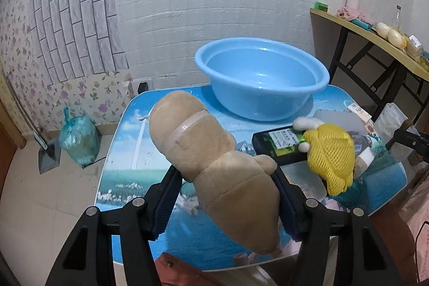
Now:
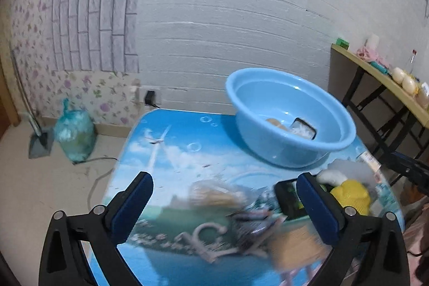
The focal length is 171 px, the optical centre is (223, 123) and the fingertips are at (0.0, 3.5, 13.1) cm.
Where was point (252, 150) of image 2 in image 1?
[231, 111]
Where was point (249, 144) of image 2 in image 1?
[226, 105]
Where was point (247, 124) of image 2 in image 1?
[217, 85]
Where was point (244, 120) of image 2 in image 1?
[214, 82]
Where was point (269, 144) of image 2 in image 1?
[244, 101]
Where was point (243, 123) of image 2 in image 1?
[214, 87]
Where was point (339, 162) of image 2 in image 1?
[322, 112]
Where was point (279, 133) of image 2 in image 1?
[248, 86]
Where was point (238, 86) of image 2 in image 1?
[209, 57]
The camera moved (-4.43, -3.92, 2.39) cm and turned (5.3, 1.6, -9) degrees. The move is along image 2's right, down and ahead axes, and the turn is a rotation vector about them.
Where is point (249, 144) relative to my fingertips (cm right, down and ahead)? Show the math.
Same point in image 1: (226, 105)
Lens distortion: small
Corrected for the turn = (226, 105) rotated by (-5.3, -1.6, 9) degrees = (223, 121)
Shift in x = 223 - 249 = -26 px
Pixels from centre = 223 - 223 = 0 px
Depth = (focal length * move right - pixels from centre * move ahead) / shift = (171 * (-4.43) - 0 * 2.39) / (-26) = (-757.53 - 0) / (-26) = -757.53 / (-26) = 29.1 cm
Right of the camera = (x - centre x) * depth / focal length = (249 - 223) * 29.1 / 171 = 4.4 cm
Down from the camera = (y - centre y) * depth / focal length = (144 - 123) * 29.1 / 171 = 3.6 cm
From the fingertips = (right, down, depth) - fingertips = (4.4, 3.6, 29.1) - (0.0, 3.5, 13.1) = (4.4, 0.1, 16.0) cm
Between the fingers? no
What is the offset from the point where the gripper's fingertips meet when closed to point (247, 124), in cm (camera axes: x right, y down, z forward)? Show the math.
Same point in image 1: (217, 85)
Lens distortion: small
Corrected for the turn = (217, 85) rotated by (-5.3, -1.6, 9) degrees = (217, 100)
Shift in x = 217 - 247 = -30 px
Pixels from centre = 217 - 223 = -6 px
Depth = (focal length * move right - pixels from centre * move ahead) / shift = (171 * (-4.43) - (-6) * 2.39) / (-30) = (-757.53 - (-14.34)) / (-30) = -743.19 / (-30) = 24.8 cm
Right of the camera = (x - centre x) * depth / focal length = (247 - 223) * 24.8 / 171 = 3.5 cm
Down from the camera = (y - centre y) * depth / focal length = (124 - 123) * 24.8 / 171 = 0.1 cm
From the fingertips = (right, down, depth) - fingertips = (3.5, 0.1, 24.8) - (0.0, 3.5, 13.1) = (3.5, -3.4, 11.7) cm
Between the fingers? no
